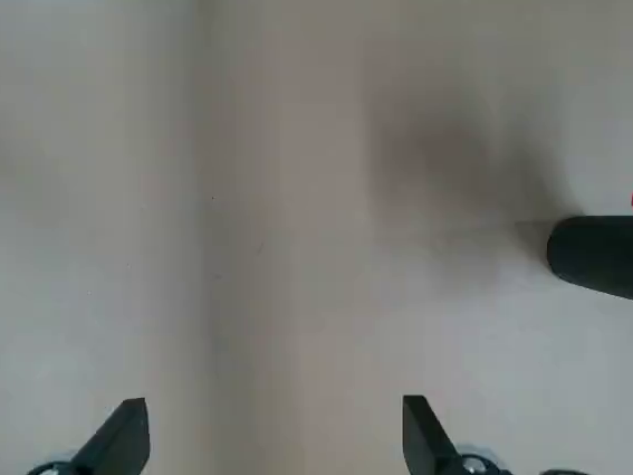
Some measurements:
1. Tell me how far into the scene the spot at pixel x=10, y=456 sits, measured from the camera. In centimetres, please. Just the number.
62
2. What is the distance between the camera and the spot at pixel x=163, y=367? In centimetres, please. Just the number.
62
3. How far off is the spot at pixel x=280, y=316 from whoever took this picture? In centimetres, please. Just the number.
62
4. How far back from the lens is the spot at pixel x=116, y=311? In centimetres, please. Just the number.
61
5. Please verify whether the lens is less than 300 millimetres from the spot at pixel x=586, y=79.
No.
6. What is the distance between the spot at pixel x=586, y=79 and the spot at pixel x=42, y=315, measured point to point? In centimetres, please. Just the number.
83
